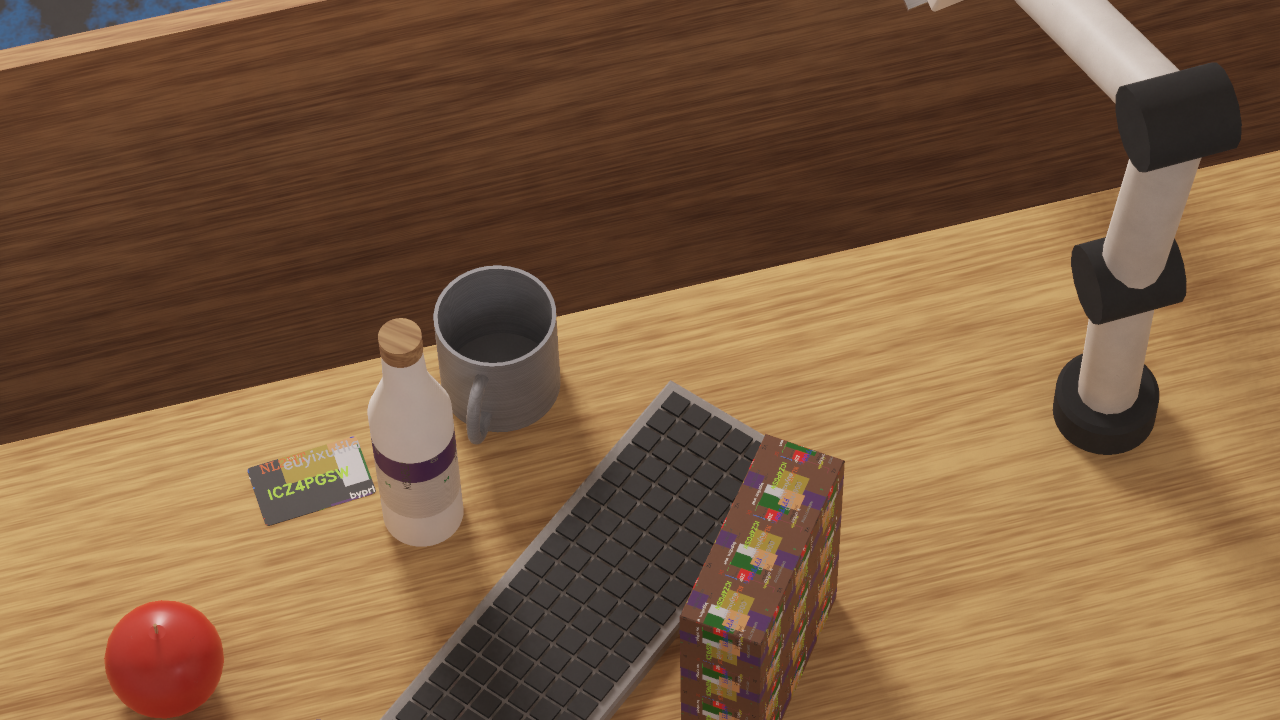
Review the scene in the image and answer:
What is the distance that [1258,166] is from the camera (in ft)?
8.808

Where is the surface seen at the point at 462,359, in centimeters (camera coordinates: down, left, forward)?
(0.0, 13.0, 248.6)

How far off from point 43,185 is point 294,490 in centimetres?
37.2

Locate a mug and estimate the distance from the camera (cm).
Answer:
[497, 349], 259.4 cm

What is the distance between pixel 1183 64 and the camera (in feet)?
9.824

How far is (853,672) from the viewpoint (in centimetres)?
243.6

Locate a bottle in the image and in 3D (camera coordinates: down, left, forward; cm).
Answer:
[413, 442], at (5.8, 15.9, 238.5)

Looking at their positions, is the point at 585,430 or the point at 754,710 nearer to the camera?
the point at 754,710

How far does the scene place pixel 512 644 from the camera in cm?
243.5

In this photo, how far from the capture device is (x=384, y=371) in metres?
2.349

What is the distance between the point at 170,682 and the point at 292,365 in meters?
0.675

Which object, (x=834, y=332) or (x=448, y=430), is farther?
(x=834, y=332)

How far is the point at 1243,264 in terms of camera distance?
2.632 meters

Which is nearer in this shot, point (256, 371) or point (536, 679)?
point (536, 679)

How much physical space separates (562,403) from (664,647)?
0.756 feet

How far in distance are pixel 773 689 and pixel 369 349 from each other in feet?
2.603

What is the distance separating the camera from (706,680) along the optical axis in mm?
2307

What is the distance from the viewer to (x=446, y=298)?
8.287 ft

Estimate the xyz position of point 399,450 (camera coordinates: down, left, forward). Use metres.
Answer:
(0.064, 0.170, 2.393)
